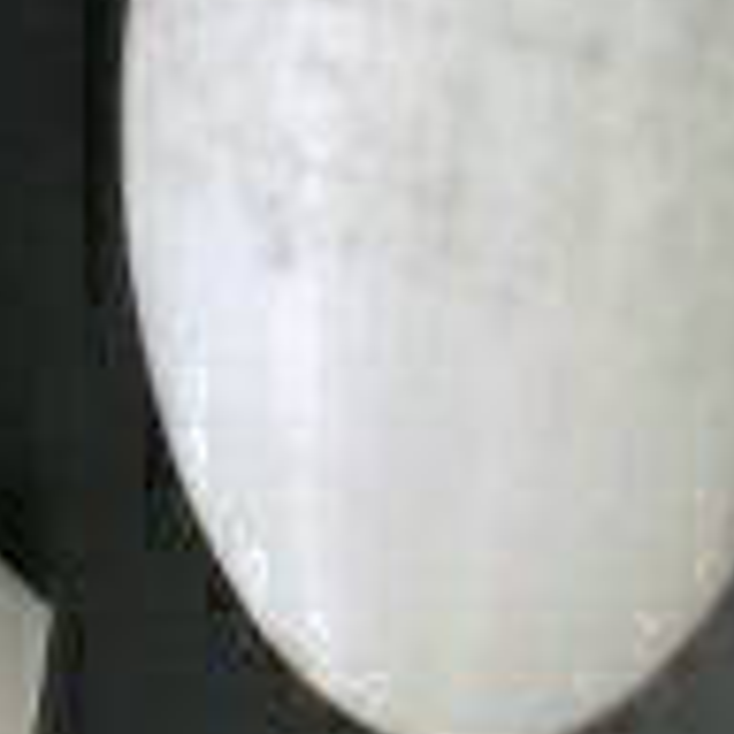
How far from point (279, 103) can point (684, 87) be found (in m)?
0.027

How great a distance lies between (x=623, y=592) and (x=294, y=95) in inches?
1.24

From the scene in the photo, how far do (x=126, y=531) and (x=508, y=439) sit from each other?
0.068m

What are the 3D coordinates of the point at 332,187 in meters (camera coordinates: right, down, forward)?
(-0.002, -0.007, 0.083)

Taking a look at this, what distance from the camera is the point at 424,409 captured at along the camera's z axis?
3.36 inches

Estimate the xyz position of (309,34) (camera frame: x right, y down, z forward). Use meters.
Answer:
(-0.004, -0.013, 0.083)

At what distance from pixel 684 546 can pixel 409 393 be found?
0.021 metres

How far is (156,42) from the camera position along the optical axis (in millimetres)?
93

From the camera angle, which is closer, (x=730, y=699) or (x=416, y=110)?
(x=416, y=110)

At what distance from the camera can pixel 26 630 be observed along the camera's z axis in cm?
13.4

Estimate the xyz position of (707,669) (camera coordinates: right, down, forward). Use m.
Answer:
(0.042, 0.021, 0.155)

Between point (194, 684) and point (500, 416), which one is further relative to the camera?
point (194, 684)

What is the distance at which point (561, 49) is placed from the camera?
0.268ft

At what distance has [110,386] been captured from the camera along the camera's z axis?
13.9 cm

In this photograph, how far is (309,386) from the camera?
0.285 ft

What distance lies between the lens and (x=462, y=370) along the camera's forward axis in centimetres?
8.4

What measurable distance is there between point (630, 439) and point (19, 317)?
0.076 metres

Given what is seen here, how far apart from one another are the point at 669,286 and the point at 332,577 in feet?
0.088

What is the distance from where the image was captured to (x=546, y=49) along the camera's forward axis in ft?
0.267

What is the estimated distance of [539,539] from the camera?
88mm

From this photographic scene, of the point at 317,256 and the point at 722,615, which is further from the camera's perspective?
the point at 722,615
